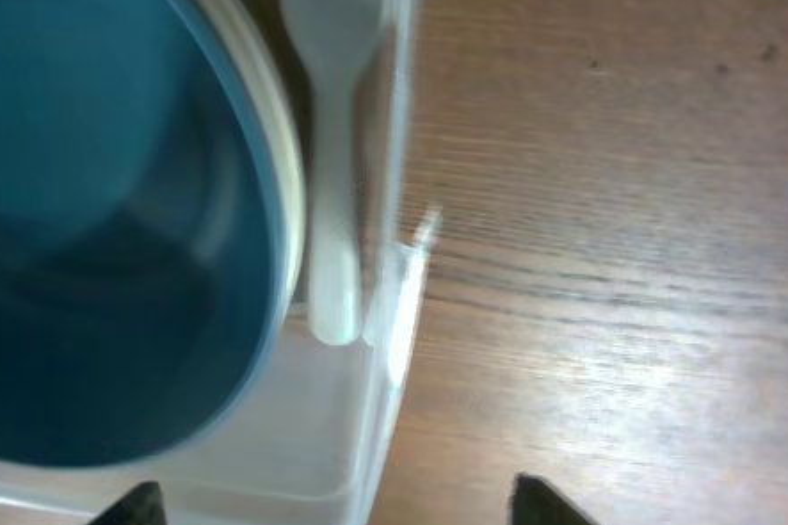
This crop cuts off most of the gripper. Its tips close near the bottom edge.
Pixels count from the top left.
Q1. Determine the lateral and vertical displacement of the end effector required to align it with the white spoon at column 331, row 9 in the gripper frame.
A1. right 2mm; up 79mm

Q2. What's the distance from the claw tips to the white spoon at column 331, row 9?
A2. roughly 144mm

